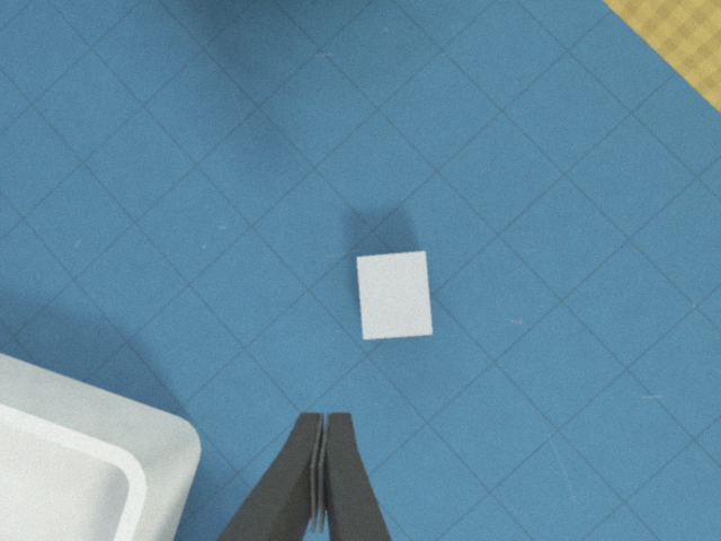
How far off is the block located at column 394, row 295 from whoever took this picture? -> About 24.6 cm
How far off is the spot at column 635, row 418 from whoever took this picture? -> About 26.4 cm
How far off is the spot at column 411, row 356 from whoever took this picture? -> About 27.5 cm
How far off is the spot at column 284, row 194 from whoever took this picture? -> About 28.5 cm
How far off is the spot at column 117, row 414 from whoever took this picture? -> About 26.0 cm
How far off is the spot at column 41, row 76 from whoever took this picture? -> About 30.0 cm
